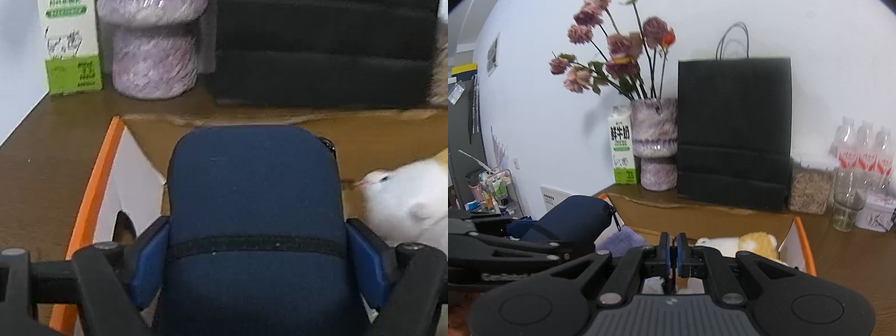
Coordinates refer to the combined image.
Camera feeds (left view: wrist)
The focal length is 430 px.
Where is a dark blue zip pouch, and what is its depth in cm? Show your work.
Pixel: (254, 213)
Edges: (167, 235), (346, 233)
Apparent size = √((346 - 167)² + (235 - 233)²) = 179 px
Real size ≈ 5.7 cm
Depth = focal length · real size / apparent size = 430 · 5.7 / 179 = 13.7 cm
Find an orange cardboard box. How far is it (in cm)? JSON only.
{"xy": [96, 184], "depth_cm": 23.4}
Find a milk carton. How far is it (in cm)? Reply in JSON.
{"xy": [67, 1], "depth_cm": 46.2}
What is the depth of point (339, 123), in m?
0.337
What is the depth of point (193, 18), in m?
0.474
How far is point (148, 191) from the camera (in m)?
0.309
